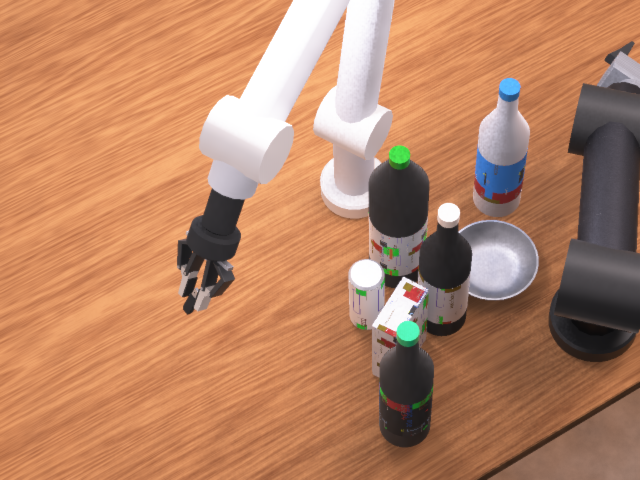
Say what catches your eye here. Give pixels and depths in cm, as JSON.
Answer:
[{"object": "bottle", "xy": [446, 273], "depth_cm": 230.5}]

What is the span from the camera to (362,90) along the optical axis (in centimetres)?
234.8

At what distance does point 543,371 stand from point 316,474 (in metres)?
0.377

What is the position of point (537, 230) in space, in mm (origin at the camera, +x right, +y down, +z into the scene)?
(343, -15, 2559)

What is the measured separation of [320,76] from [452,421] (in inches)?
26.07

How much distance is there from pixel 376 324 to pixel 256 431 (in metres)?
0.257

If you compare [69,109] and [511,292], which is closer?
[511,292]

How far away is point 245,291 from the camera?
251.9 centimetres

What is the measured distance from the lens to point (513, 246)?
8.308 ft

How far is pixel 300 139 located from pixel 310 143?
1.8 cm

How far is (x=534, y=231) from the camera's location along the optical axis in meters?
2.558

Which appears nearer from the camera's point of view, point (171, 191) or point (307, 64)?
point (307, 64)

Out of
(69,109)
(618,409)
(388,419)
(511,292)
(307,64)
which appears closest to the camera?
(307,64)

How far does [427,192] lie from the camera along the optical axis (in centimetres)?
232.6

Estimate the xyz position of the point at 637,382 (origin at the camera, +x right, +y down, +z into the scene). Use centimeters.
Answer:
(47.4, 21.3, 242.2)

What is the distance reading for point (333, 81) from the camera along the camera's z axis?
271.7 centimetres

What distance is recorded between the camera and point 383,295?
241.6 centimetres

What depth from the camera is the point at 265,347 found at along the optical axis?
246.9 cm
